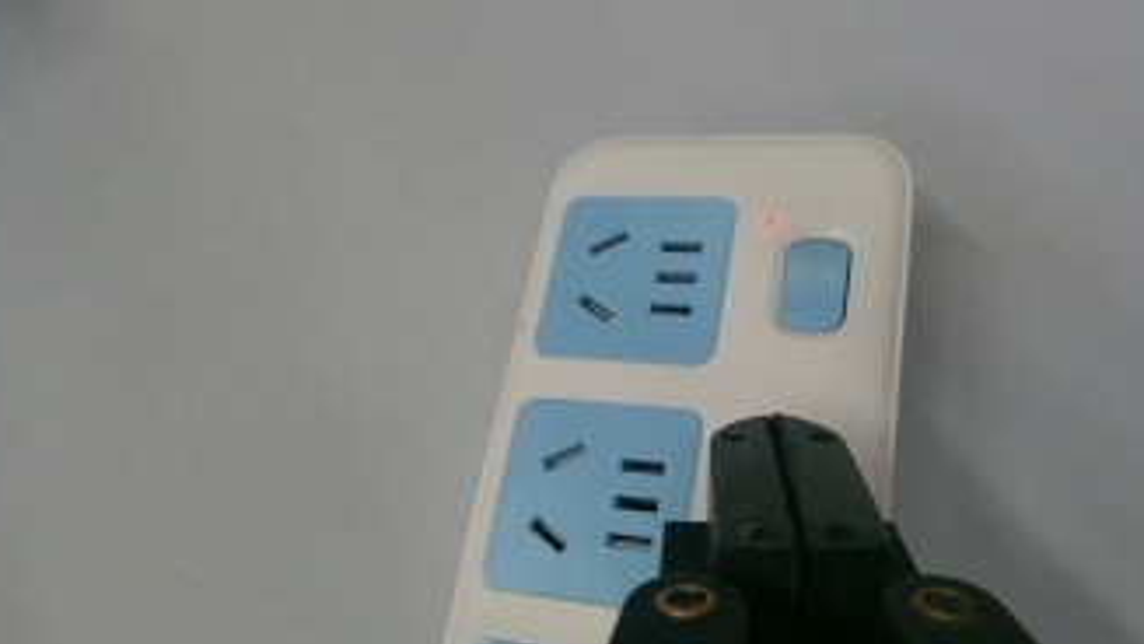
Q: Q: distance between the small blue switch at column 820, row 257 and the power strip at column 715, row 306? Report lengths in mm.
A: 20
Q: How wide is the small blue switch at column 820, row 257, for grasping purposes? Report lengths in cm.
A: 1.1
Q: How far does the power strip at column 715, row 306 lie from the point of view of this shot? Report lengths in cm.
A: 13.4
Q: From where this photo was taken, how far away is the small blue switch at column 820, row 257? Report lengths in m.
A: 0.133
